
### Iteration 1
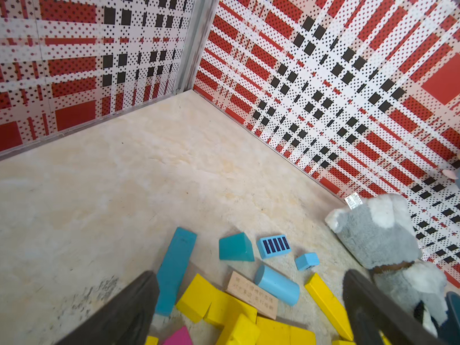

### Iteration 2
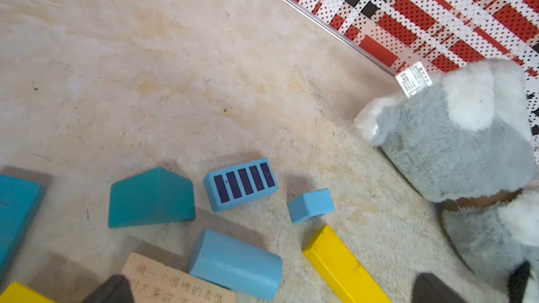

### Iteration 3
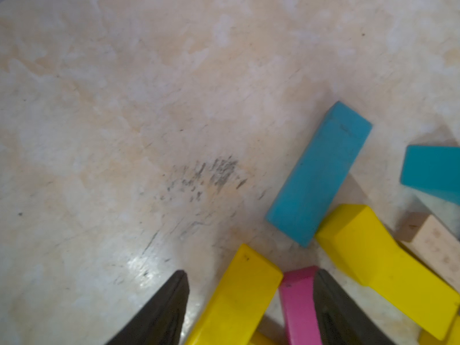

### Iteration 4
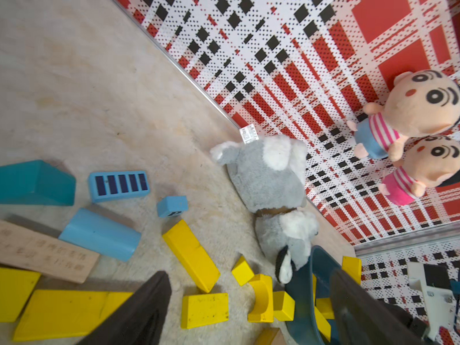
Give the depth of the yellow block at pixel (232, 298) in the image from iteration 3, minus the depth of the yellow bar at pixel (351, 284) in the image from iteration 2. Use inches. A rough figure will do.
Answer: -5
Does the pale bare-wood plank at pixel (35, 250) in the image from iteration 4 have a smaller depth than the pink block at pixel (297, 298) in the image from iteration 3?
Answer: No.
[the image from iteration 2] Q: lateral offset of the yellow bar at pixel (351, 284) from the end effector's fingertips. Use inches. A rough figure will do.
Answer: 3 to the right
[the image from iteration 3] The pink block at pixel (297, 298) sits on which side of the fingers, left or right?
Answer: right
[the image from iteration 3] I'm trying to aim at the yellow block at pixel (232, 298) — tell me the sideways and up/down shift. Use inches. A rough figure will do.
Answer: 0 to the left and 1 down
